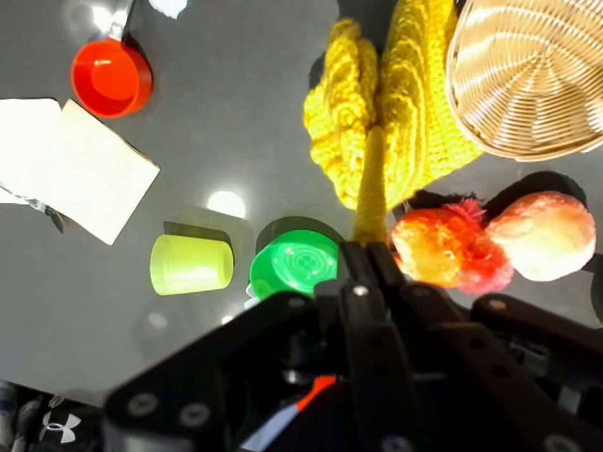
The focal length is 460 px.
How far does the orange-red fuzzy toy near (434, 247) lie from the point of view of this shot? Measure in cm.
About 44.0 cm from the camera.

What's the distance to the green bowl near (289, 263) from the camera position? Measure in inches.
Roughly 22.4 in from the viewpoint.

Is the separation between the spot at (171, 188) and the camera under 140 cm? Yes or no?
yes

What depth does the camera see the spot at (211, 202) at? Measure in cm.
Somewhere near 55.7 cm.

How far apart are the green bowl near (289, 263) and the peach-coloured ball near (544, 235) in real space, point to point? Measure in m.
Around 0.279 m, point to point.

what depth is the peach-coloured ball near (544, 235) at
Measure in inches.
16.2 in from the camera.

